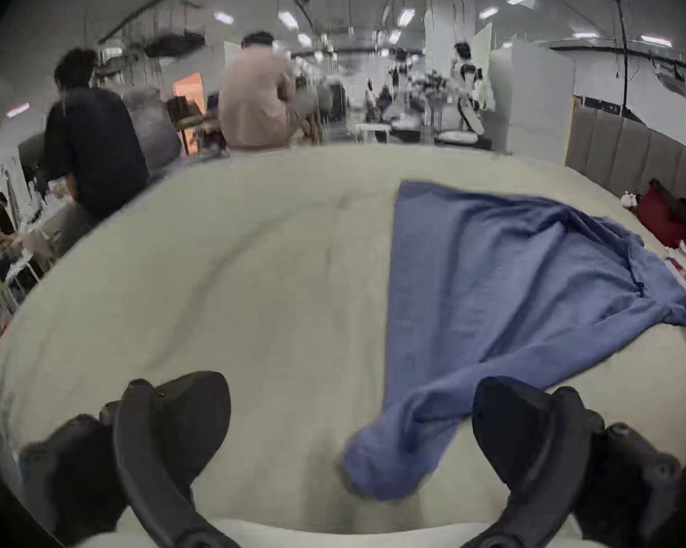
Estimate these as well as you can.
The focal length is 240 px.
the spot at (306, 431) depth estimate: 0.137 meters
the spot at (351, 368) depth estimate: 0.173 meters
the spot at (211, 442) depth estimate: 0.063 meters
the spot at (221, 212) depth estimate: 0.423 meters
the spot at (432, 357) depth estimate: 0.174 meters
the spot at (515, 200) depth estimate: 0.362 meters
